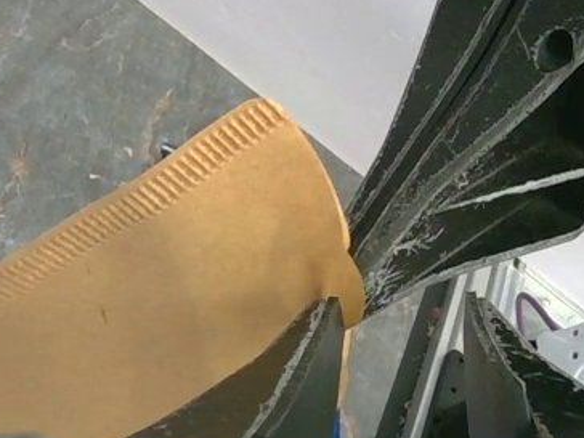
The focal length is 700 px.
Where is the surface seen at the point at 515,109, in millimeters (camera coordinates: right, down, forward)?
(48, -24, 144)

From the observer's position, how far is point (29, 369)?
0.624 feet

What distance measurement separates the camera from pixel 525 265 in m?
0.86

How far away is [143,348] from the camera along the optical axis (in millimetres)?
184

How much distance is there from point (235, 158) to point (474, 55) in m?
0.06

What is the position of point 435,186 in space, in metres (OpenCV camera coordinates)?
(0.033, -0.007, 0.153)

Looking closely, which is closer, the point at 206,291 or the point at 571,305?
the point at 206,291

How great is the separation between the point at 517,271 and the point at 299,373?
0.80m

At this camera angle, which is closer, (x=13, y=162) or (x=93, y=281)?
(x=93, y=281)

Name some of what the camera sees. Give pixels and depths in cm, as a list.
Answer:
- filter (150, 275): 17.3 cm

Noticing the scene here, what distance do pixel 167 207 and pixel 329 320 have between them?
0.05m

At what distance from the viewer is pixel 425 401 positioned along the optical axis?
64.3 cm

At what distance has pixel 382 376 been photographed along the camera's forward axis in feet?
2.13

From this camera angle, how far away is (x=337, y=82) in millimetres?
798

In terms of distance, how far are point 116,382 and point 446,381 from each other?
52.9 centimetres

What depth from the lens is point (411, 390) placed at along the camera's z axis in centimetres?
65.8

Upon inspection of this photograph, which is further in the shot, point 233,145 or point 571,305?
point 571,305

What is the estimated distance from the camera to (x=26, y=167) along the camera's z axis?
592mm
